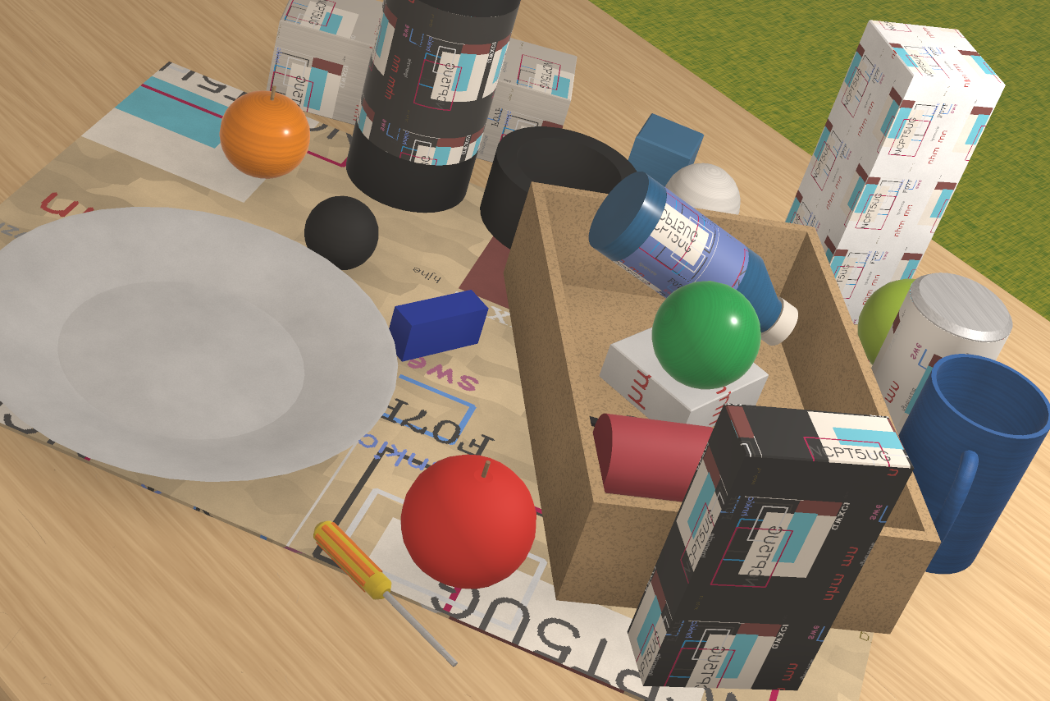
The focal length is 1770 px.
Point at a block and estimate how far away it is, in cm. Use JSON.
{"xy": [437, 324], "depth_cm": 109.1}
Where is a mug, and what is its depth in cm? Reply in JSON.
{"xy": [970, 453], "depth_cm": 100.5}
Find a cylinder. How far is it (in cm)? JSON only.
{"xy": [648, 455], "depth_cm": 101.6}
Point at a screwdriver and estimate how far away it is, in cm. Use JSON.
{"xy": [367, 575], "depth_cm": 92.8}
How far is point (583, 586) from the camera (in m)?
0.962
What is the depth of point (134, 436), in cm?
97.2
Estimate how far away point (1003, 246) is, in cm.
295.9
